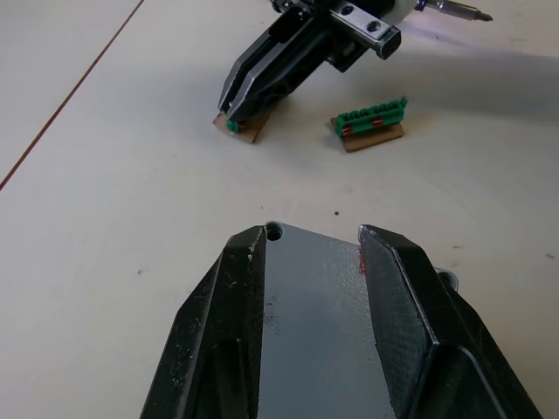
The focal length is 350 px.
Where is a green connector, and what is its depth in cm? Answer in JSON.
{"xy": [381, 115], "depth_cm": 22.0}
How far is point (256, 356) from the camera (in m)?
0.068
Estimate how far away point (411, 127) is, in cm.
23.8
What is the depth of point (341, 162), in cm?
22.2
